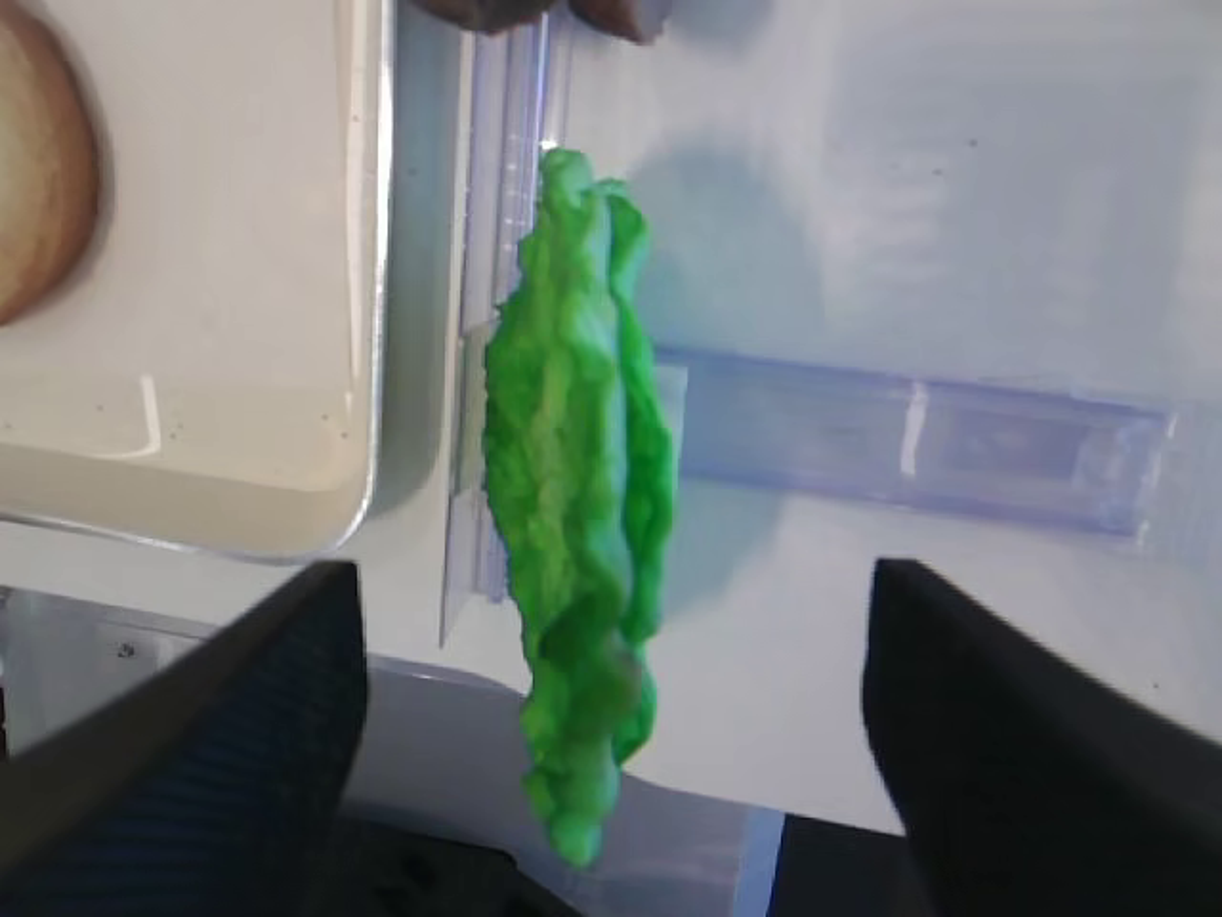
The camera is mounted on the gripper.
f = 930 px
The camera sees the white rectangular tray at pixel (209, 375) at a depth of 25.2cm.
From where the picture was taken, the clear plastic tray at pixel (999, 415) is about 22.7cm away.
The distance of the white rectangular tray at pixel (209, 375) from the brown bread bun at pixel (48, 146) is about 6.5cm.
